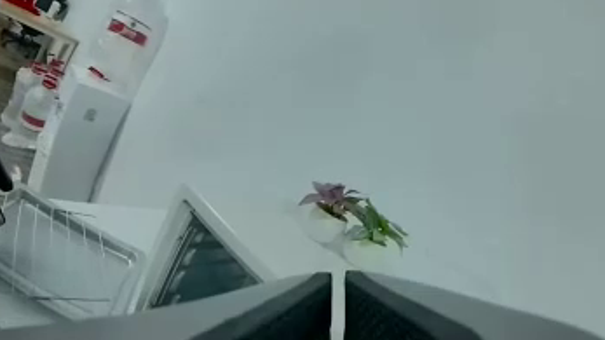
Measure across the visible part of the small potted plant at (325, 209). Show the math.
Physical span ≈ 6.4 cm
Edges: (305, 197), (346, 222)
Span in pixels = √((346 − 305)² + (222 − 197)²) = 48 px
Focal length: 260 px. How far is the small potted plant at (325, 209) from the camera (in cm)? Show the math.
Depth = focal length × physical span ÷ span in pixels = 260 × 6.4 ÷ 48 = 34.7 cm
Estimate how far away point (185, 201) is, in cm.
28.3
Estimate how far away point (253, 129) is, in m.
0.789
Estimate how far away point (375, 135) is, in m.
0.651
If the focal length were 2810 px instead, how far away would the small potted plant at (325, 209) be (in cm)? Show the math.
Depth = focal length × physical span ÷ span in pixels = 2810 × 6.4 ÷ 48 = 374.7 cm
